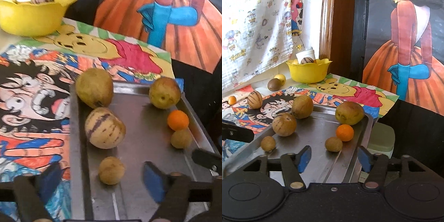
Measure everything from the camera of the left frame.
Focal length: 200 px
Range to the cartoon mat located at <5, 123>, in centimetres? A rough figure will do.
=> 24 cm.
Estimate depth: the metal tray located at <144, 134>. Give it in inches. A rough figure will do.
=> 11 in.
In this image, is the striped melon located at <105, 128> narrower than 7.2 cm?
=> Yes.
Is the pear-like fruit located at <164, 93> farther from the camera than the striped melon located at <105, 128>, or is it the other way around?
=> The pear-like fruit.
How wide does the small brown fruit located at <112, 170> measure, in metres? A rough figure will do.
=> 0.03 m.
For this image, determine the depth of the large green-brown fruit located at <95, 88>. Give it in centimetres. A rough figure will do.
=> 27 cm.
